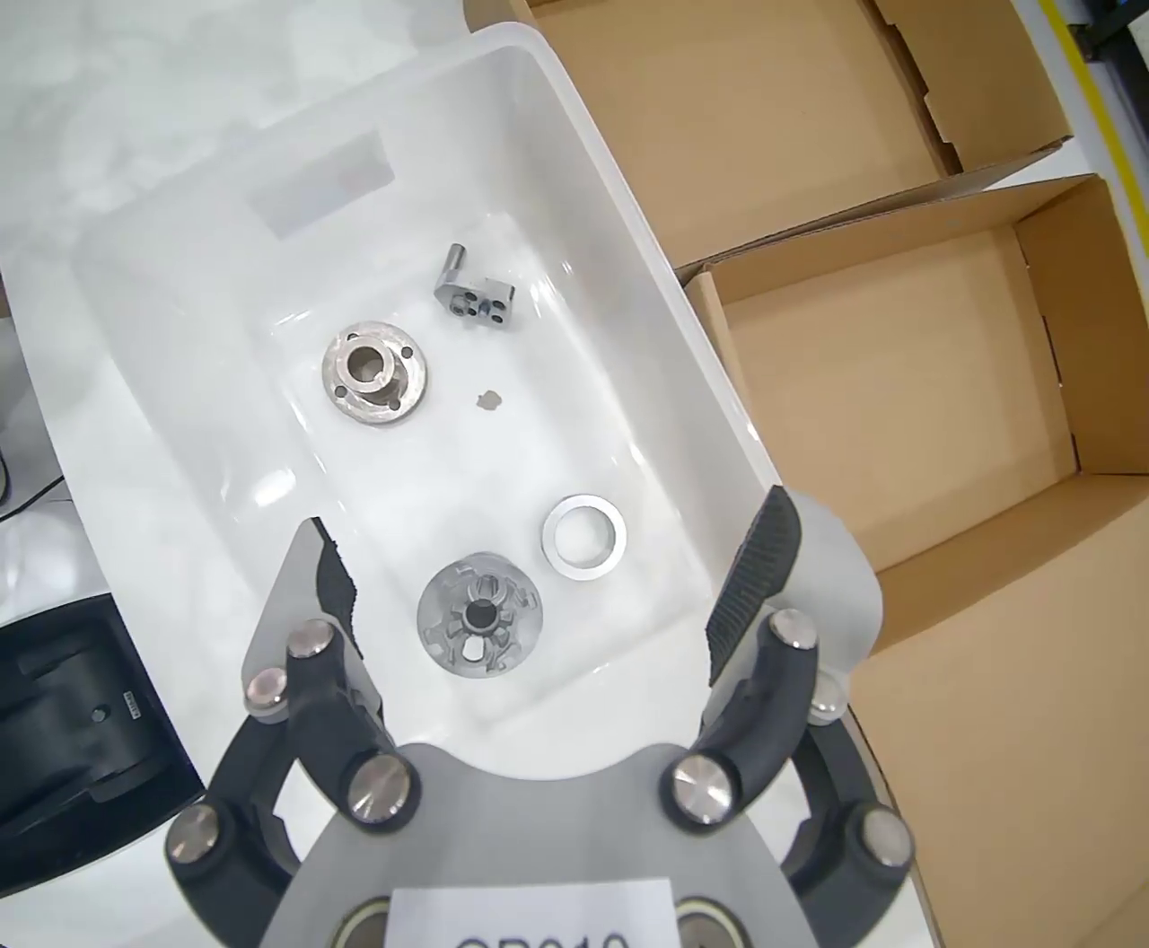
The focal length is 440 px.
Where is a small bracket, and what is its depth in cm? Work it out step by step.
Location: (477, 291)
Edge pixels: (440, 273), (512, 300)
Span in pixels = √((512 - 440)² + (300 - 273)²) = 77 px
Actual span ≈ 4.1 cm
Depth = focal length × actual span / span in pixels = 440 × 4.1 / 77 = 23.4 cm
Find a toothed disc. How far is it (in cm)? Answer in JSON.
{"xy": [481, 618], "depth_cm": 20.1}
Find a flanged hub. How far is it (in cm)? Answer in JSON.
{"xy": [372, 372], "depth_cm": 23.1}
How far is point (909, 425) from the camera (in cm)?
29.0
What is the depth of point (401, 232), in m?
0.24
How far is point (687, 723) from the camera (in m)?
0.27
